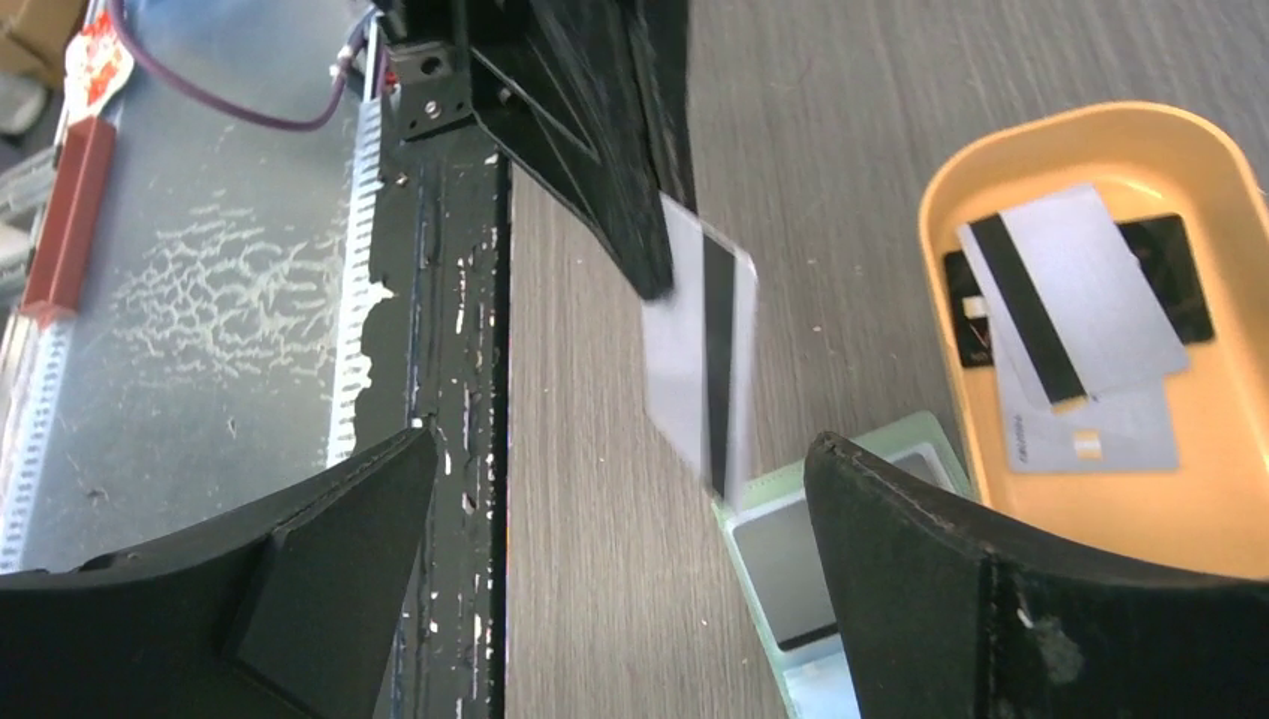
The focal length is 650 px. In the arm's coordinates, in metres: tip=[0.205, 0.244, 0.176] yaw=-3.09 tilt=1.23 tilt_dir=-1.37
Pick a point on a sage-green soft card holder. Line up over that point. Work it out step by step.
Sage-green soft card holder: at (768, 535)
Going straight down, the gripper lands at: (752, 512)
Gap right in the image ≈ 0.006 m
Gap up in the image ≈ -0.010 m
Image right, in the arm's axes = (cos(yaw), sin(yaw)) = (cos(-3.09), sin(-3.09)) = (-0.999, -0.052)
Image up, in the arm's axes = (-sin(yaw), cos(yaw)) = (0.052, -0.999)
Move = gap right × image right + gap up × image up = 0.006 × (-0.999, -0.052) + (-0.010) × (0.052, -0.999) = (-0.007, 0.010) m
Target = tip + move = (0.205, 0.244) + (-0.007, 0.010) = (0.198, 0.254) m
Distance to move = √((-0.007)² + 0.010²) = 0.012 m
Lined up already (within 0.02 m)? 0.012 < 0.02, so yes
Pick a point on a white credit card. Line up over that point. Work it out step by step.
White credit card: at (698, 322)
Going straight down, the gripper lands at: (752, 512)
Gap right in the image ≈ 0.020 m, ignoring height (the point only appears left of the landing spot because of the viewpoint)
Gap up in the image ≈ 0.030 m
Image right, in the arm's axes = (cos(yaw), sin(yaw)) = (cos(-3.09), sin(-3.09)) = (-0.999, -0.052)
Image up, in the arm's axes = (-sin(yaw), cos(yaw)) = (0.052, -0.999)
Move = gap right × image right + gap up × image up = 0.020 × (-0.999, -0.052) + 0.030 × (0.052, -0.999) = (-0.018, -0.031) m
Target = tip + move = (0.205, 0.244) + (-0.018, -0.031) = (0.187, 0.213) m
Distance to move = √((-0.018)² + (-0.031)²) = 0.036 m
Lined up already (within 0.02 m)? 0.036 ≥ 0.02, so no
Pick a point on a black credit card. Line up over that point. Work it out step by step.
Black credit card: at (1156, 238)
Going straight down, the gripper lands at: (752, 512)
Gap right in the image ≈ 0.167 m
Gap up in the image ≈ 0.098 m
Image right, in the arm's axes = (cos(yaw), sin(yaw)) = (cos(-3.09), sin(-3.09)) = (-0.999, -0.052)
Image up, in the arm's axes = (-sin(yaw), cos(yaw)) = (0.052, -0.999)
Move = gap right × image right + gap up × image up = 0.167 × (-0.999, -0.052) + 0.098 × (0.052, -0.999) = (-0.162, -0.107) m
Target = tip + move = (0.205, 0.244) + (-0.162, -0.107) = (0.043, 0.137) m
Distance to move = √((-0.162)² + (-0.107)²) = 0.194 m
Lined up already (within 0.02 m)? 0.194 ≥ 0.02, so no
